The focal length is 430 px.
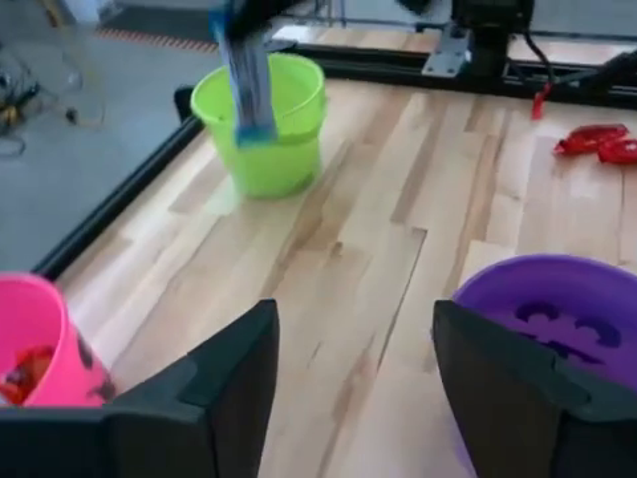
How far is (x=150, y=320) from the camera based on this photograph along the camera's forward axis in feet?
1.367

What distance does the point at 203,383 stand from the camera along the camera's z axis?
0.064 meters

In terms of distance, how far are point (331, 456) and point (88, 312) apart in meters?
0.283

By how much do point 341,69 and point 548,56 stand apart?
1.013ft

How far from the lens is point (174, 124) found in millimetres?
2296

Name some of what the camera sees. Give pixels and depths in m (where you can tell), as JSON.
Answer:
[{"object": "blue-and-white candy", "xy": [243, 80]}, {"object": "green cup", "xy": [283, 162], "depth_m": 0.469}]

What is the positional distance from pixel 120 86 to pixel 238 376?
9.943ft

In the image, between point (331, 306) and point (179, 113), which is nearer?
point (331, 306)

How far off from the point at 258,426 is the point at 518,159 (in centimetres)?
51.1

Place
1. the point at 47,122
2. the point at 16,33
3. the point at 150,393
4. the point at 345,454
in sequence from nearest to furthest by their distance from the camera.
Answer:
the point at 150,393 → the point at 345,454 → the point at 47,122 → the point at 16,33

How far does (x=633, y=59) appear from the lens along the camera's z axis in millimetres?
516

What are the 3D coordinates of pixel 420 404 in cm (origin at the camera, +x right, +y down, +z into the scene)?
(7.9, 12.9, 33.3)

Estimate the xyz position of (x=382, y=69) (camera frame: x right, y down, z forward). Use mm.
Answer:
(99, -261, 664)

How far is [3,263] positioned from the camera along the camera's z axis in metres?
1.726

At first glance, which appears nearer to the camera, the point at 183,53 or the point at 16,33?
the point at 183,53

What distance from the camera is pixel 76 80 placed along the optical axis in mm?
2807

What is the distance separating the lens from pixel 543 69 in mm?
605

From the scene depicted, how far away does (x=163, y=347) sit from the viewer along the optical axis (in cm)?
39.5
